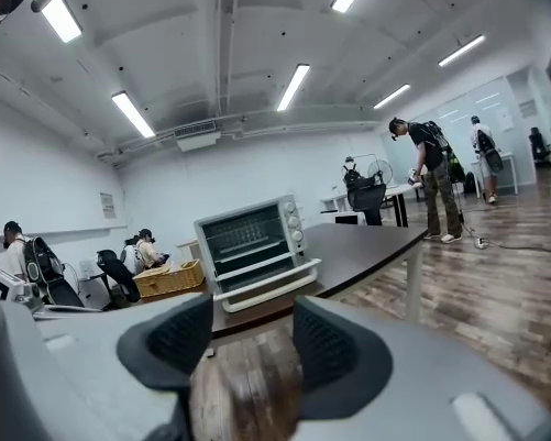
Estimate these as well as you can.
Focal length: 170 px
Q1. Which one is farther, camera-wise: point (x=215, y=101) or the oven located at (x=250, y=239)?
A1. Point (x=215, y=101).

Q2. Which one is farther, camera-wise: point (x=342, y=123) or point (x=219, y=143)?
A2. Point (x=342, y=123).

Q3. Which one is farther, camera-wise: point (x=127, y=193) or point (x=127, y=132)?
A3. Point (x=127, y=193).

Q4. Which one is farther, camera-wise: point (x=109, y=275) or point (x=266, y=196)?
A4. Point (x=266, y=196).

